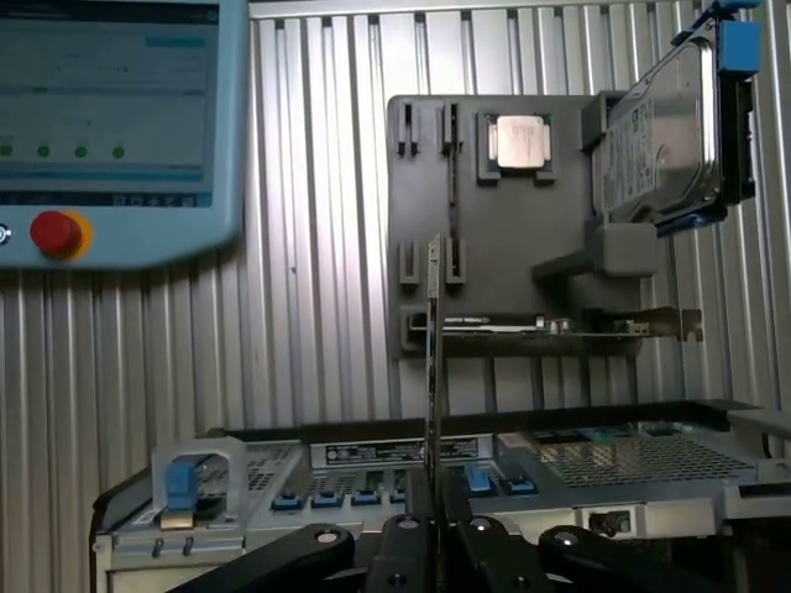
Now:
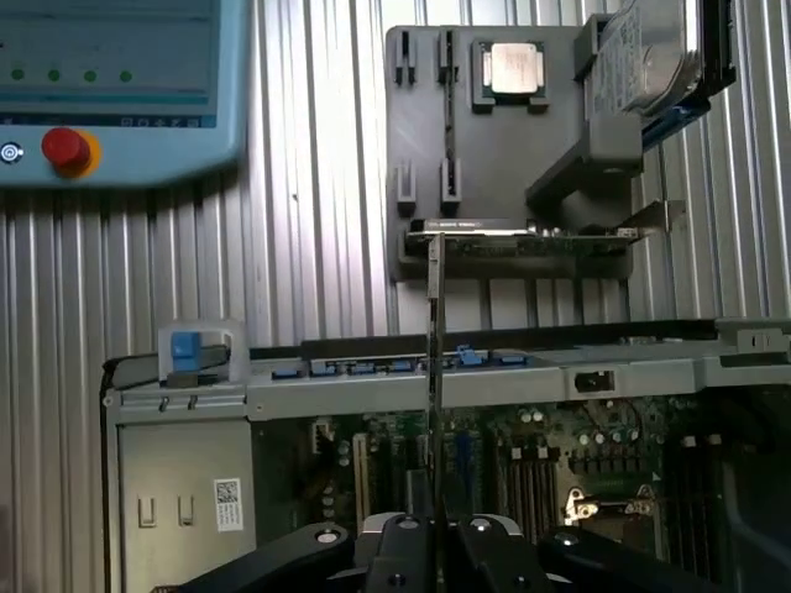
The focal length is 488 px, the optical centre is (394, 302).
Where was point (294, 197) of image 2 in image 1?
[293, 270]
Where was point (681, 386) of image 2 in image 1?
[700, 523]
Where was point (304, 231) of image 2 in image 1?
[303, 306]
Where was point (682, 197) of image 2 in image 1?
[692, 271]
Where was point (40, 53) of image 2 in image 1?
[29, 128]
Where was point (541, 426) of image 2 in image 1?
hidden
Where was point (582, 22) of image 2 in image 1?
[590, 90]
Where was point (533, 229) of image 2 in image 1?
[541, 323]
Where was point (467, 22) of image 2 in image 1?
[472, 88]
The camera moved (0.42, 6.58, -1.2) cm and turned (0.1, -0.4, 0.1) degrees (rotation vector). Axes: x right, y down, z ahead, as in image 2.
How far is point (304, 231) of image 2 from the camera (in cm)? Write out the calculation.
Match in image 1: (303, 306)
Lens distortion: small
Corrected for the turn = (303, 306) rotated by (-0.1, 0.4, -0.1) degrees = (307, 307)
Parallax in y = 307 − 231 = 76 px
Pixels from centre = 307 − 302 = 5 px
Depth = (focal length × move down − pixels from centre × move ahead) ÷ parallax = (488 × 6.58 − 5 × (-1.2)) ÷ 76 = (3211.04 − (-6)) ÷ 76 = 3217.04 ÷ 76 = 42.3 cm
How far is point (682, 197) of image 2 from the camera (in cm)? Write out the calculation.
Match in image 1: (692, 271)
Lens distortion: small
Corrected for the turn = (692, 271) rotated by (-0.1, 0.4, -0.1) degrees = (697, 271)
Parallax in y = 271 − 197 = 74 px
Pixels from centre = 271 − 302 = -31 px
Depth = (focal length × move down − pixels from centre × move ahead) ÷ parallax = (488 × 6.58 − (-31) × (-1.2)) ÷ 74 = (3211.04 − 37.2) ÷ 74 = 3173.84 ÷ 74 = 42.9 cm
